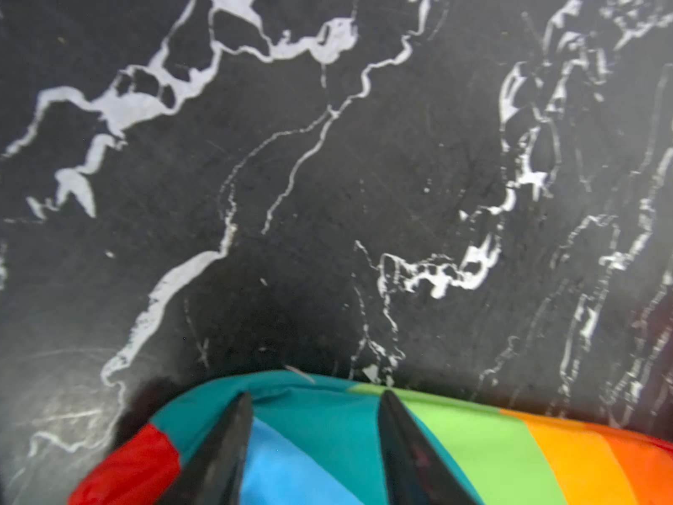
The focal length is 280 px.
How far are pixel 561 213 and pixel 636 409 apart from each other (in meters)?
0.14

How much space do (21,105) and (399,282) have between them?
0.13 m

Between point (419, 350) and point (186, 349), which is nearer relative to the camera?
point (186, 349)

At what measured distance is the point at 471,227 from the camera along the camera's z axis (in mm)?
129

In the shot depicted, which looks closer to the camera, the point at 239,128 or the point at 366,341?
the point at 239,128

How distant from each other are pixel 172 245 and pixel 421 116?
103 mm

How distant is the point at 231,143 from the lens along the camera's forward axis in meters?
0.09

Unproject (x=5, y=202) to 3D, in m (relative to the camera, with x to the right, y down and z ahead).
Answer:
(-0.087, -0.012, 0.068)

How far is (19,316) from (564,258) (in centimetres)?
22.0

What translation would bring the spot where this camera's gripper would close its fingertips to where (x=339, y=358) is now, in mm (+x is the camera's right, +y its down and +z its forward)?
(7, -11, 13)

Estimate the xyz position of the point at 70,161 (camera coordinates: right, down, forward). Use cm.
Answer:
(-7.3, -2.3, 7.2)

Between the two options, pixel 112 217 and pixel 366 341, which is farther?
pixel 366 341

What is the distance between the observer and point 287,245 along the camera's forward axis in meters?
0.10

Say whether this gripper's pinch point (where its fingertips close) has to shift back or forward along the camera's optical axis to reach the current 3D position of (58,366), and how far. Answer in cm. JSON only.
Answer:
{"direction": "back", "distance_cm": 2.1}

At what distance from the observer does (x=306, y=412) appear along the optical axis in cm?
9.3

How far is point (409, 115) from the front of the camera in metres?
0.11

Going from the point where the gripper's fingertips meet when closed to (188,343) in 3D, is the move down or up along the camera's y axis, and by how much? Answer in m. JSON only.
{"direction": "up", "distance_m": 0.021}

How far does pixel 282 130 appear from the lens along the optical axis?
0.09 metres

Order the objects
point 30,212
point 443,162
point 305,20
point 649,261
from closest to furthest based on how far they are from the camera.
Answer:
point 30,212, point 305,20, point 443,162, point 649,261

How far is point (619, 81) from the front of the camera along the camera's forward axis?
0.16 m

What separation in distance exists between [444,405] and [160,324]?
11.4 centimetres

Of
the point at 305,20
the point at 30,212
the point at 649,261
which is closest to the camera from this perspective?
the point at 30,212

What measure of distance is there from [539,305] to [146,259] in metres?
0.17

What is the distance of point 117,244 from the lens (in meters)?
0.08

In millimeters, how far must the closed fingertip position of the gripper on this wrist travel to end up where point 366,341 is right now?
29

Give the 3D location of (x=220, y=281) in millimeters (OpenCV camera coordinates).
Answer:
(-38, 9, 90)

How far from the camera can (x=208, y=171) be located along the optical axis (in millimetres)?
86
